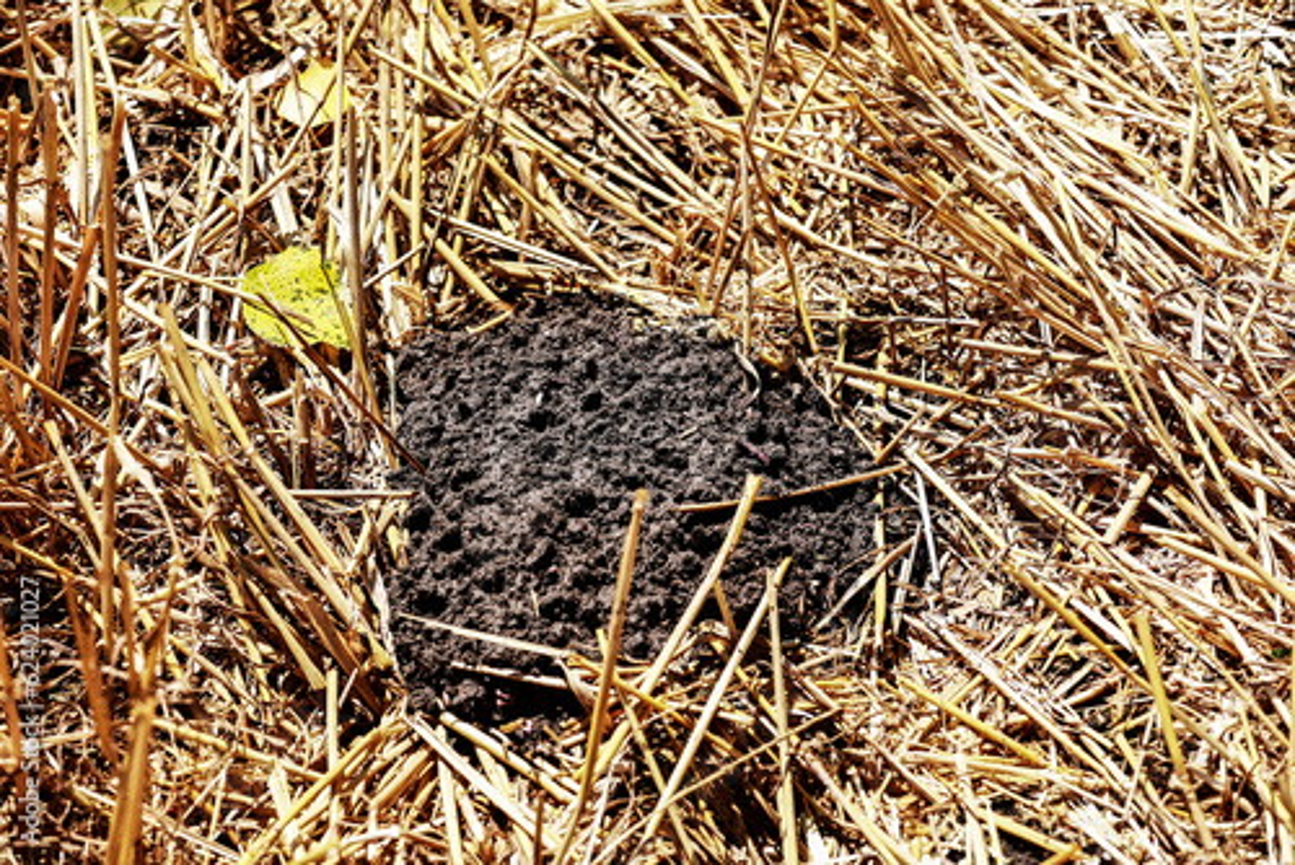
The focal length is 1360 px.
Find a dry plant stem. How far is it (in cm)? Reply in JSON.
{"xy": [1169, 729], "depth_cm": 47.6}
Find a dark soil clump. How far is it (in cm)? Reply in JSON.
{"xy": [573, 490], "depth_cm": 54.0}
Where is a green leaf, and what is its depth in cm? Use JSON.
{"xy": [296, 299], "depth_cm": 58.5}
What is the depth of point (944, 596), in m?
0.54
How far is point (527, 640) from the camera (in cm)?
51.6
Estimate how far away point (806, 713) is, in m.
0.51
